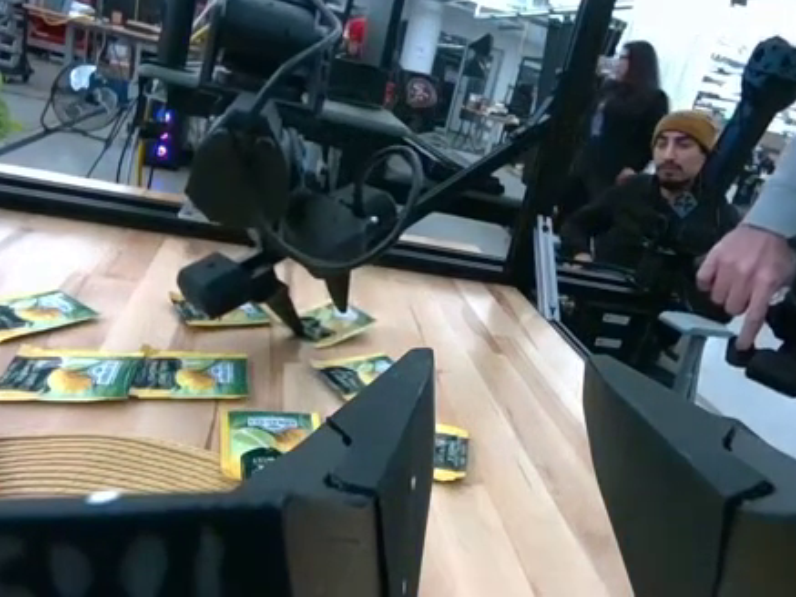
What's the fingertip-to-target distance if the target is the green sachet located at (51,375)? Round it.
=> 41 centimetres
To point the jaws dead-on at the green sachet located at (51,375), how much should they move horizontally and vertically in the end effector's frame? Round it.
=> 29 centimetres to the left, 14 centimetres down
